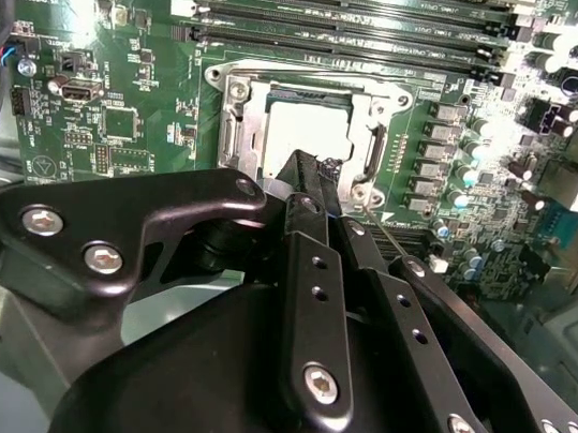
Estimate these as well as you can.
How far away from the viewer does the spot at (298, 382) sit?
Roughly 2.5 in.
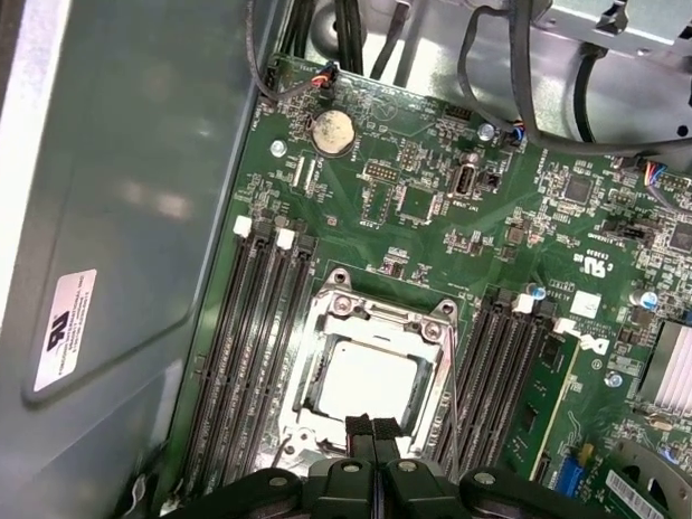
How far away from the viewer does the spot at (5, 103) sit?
Roughly 2.7 in.
